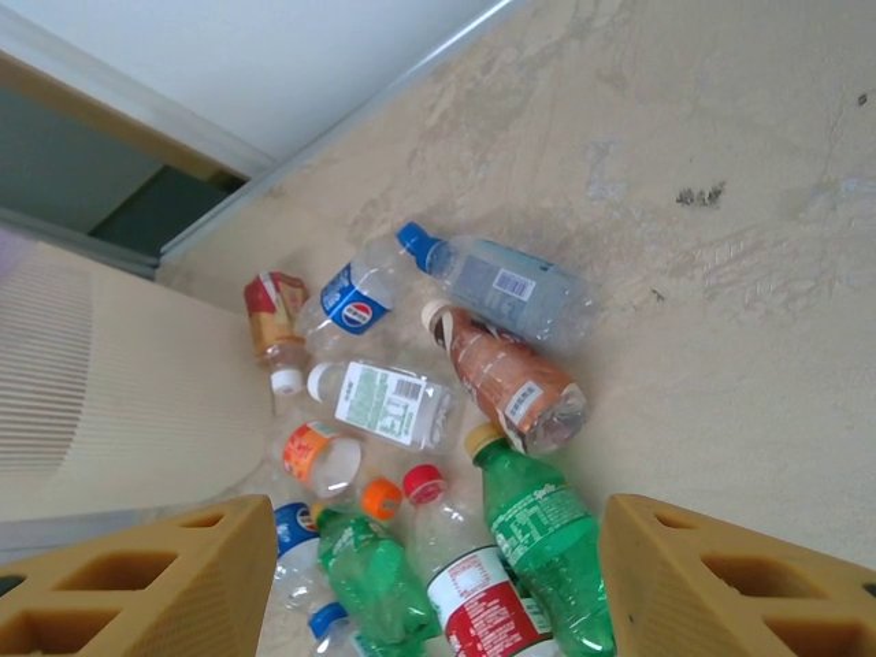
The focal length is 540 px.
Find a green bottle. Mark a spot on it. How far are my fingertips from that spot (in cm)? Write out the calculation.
Where the fingertips would meet: at (438, 519), depth ~ 9.4 cm
Green bottle: at (541, 541), depth ~ 32.0 cm
Ahead = object depth - fingertip depth = 32.0 - 9.4 = 22.6 cm
Right of the fingertips ~ 6.3 cm
Down from the fingertips ~ 9.5 cm
Straight-line distance = sqrt(ahead**2 + right**2 + down**2) = sqrt(22.6**2 + 6.3**2 + 9.5**2) = 25.3 cm
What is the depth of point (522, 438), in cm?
34.8
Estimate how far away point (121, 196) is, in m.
3.109
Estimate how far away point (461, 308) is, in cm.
44.5
